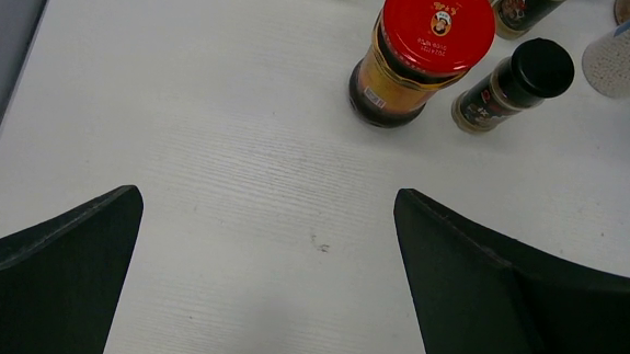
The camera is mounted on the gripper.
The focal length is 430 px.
width of the tiny dark jar @ <537, 73> in centimeters? About 3.5 centimeters
Please report the distance between the lens and the tiny dark jar @ <537, 73>. (Unit: centimeters) About 26.8 centimeters
